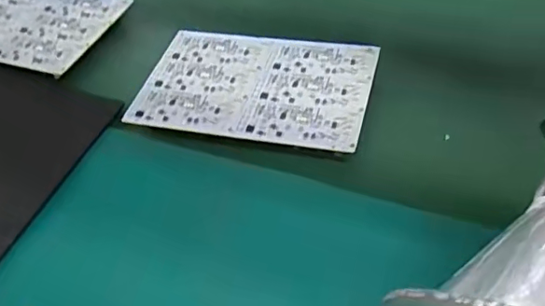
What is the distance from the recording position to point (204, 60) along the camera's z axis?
1.722 feet

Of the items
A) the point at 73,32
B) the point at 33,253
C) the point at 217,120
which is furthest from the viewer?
the point at 73,32

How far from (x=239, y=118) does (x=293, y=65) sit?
80mm

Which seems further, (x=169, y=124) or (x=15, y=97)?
(x=15, y=97)

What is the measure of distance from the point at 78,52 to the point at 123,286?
0.846 feet

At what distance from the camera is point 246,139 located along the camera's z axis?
0.46 m

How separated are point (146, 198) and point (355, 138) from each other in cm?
17.6

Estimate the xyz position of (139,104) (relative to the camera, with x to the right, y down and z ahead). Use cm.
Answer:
(-12.0, -4.3, 48.8)

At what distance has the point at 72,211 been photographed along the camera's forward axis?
1.419 feet

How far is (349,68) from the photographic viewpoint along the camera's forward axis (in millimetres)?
494

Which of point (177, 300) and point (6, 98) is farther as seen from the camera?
point (6, 98)

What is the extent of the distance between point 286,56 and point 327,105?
0.08 metres

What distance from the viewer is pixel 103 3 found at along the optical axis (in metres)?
0.60

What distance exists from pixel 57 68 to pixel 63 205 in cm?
16.6

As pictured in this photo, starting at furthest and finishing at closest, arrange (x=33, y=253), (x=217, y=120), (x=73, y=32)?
(x=73, y=32) > (x=217, y=120) > (x=33, y=253)

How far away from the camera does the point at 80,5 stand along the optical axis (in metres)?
0.60

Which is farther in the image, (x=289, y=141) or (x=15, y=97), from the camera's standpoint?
(x=15, y=97)

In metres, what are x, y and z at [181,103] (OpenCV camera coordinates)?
(-0.082, -0.045, 0.487)

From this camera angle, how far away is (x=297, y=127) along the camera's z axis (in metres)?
0.45

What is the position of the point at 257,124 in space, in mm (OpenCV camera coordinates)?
(-13, -24, 460)

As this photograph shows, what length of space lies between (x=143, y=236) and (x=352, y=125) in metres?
0.19

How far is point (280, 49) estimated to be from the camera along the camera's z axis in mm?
524

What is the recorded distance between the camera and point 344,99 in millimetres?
469
